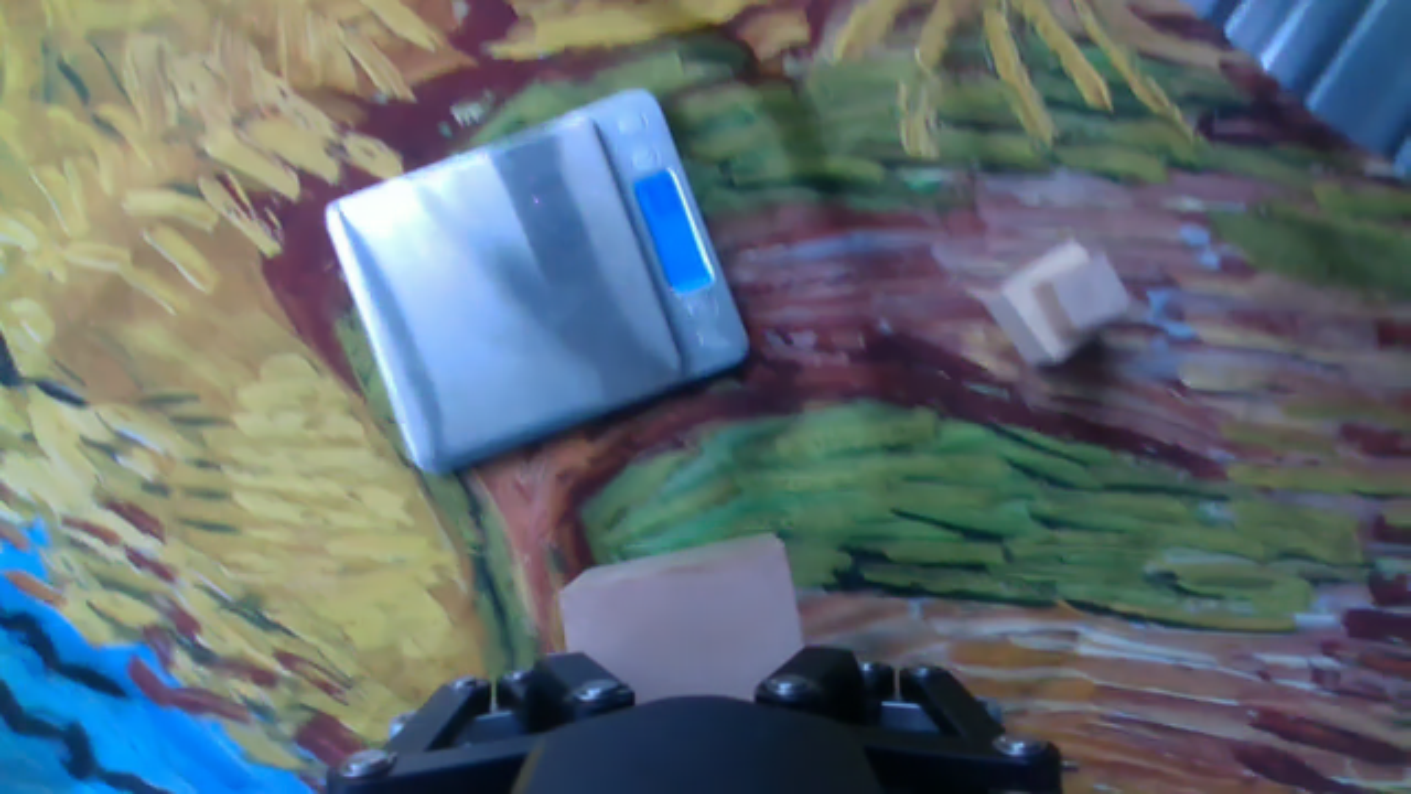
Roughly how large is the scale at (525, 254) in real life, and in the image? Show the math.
Actual size ≈ 12.6 cm
Opposite edges: (374, 343), (702, 220)
Size in the image = sqrt((702 - 374)^2 + (343 - 220)^2) = 350 px
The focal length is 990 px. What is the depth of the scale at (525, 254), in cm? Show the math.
Depth = focal length * actual size / size in the image = 990 * 12.6 / 350 = 35.6 cm
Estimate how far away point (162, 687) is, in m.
0.363
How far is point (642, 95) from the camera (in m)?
0.361
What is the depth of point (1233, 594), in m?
0.351
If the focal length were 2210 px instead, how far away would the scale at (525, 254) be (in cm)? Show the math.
Depth = focal length * actual size / size in the image = 2210 * 12.6 / 350 = 79.6 cm
